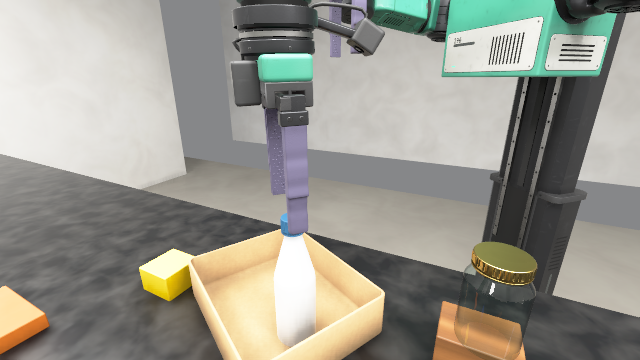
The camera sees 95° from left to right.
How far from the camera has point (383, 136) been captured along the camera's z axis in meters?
4.362

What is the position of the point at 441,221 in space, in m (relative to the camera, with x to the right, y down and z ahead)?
(1.013, 0.346, 2.472)

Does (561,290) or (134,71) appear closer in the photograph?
(561,290)

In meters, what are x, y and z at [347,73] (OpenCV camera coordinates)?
(0.402, -1.558, 4.335)

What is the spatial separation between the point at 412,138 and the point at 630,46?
2292 mm

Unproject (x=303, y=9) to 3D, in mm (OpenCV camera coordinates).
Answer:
(-12, -128, 222)

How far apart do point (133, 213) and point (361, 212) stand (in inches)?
83.01

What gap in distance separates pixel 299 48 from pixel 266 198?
2.789 meters

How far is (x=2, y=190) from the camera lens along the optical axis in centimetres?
86.0

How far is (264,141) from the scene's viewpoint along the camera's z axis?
5.403m

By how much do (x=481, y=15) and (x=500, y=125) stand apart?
360.4 cm

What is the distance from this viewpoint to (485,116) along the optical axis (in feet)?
12.119

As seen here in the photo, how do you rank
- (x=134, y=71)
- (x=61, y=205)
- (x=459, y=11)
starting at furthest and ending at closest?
(x=134, y=71)
(x=61, y=205)
(x=459, y=11)

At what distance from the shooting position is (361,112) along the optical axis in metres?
4.409

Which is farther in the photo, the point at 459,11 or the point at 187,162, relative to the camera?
the point at 187,162

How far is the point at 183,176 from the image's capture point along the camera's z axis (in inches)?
142.99

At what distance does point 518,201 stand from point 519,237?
9.4 cm

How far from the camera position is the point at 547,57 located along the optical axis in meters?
0.501

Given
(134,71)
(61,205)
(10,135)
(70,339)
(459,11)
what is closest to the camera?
(70,339)

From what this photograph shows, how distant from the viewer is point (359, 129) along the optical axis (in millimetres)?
4501

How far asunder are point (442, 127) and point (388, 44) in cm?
132.5

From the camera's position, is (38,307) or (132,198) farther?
(132,198)

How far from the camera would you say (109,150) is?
2.881 m
